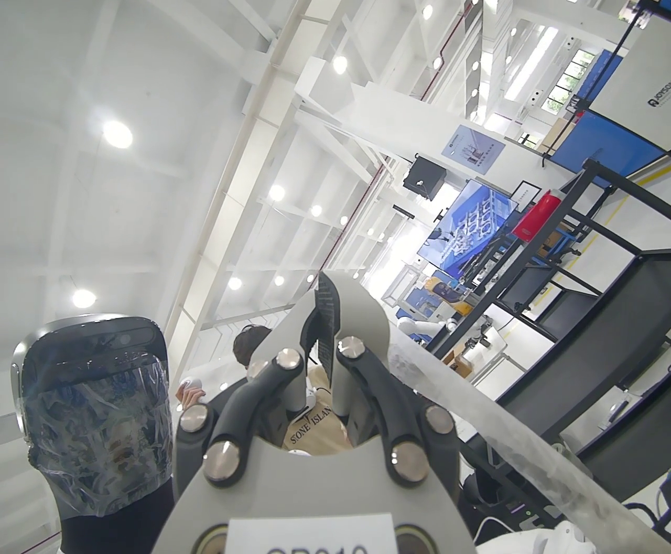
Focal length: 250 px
Question: From where the camera is, is point (409, 428) the more distant one compared to point (88, 499)?
(A) Yes (B) No
Answer: B

Question: Depth-wise, point (108, 500) or point (586, 342): which comes first?
(A) point (108, 500) (B) point (586, 342)
Answer: A

Question: does point (115, 447) exceed 200 mm in distance from the camera
(A) Yes (B) No
Answer: A

